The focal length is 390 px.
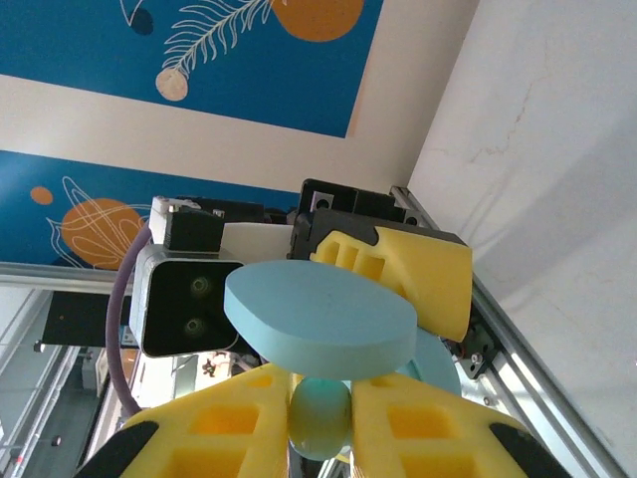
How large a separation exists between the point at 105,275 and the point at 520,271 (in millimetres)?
738

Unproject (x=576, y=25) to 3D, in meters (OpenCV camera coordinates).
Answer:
(0.276, -0.226, 0.411)

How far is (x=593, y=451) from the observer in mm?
343

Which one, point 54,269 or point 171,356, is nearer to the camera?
point 171,356

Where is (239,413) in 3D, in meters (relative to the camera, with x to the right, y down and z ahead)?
(-0.014, 0.032, 0.071)

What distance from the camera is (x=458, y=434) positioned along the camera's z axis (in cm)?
6.3

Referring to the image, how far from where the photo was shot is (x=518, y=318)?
0.44 meters

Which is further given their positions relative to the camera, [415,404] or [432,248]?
[432,248]

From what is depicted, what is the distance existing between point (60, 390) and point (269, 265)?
597.4 centimetres

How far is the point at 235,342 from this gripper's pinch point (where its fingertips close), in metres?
0.08

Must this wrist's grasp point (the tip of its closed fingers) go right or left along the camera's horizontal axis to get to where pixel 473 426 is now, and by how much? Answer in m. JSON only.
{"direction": "right", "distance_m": 0.024}

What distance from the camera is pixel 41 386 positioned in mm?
4534

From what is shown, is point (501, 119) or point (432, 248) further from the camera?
point (501, 119)

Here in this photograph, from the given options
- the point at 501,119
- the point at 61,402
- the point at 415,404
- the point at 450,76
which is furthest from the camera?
the point at 61,402

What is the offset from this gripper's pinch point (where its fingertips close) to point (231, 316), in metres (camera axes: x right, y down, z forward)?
(-0.022, -0.015, 0.000)

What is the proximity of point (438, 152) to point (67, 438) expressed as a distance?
18.653ft

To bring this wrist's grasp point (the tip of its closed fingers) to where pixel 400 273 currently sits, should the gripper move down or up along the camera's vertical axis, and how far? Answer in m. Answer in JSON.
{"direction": "up", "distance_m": 0.023}

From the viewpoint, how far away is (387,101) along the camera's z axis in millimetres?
697

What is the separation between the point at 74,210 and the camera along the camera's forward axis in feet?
2.33

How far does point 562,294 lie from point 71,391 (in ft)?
19.94

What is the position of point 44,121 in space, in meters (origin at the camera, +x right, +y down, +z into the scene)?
(-0.438, -0.188, 0.623)

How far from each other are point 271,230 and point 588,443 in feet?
1.19

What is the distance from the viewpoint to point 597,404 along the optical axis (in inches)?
13.54

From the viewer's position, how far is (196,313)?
0.519 ft

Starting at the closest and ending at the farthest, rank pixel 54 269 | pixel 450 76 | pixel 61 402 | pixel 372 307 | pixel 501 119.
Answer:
pixel 372 307
pixel 501 119
pixel 450 76
pixel 54 269
pixel 61 402

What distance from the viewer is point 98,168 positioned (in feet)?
2.22

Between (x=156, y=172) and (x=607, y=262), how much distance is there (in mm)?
665
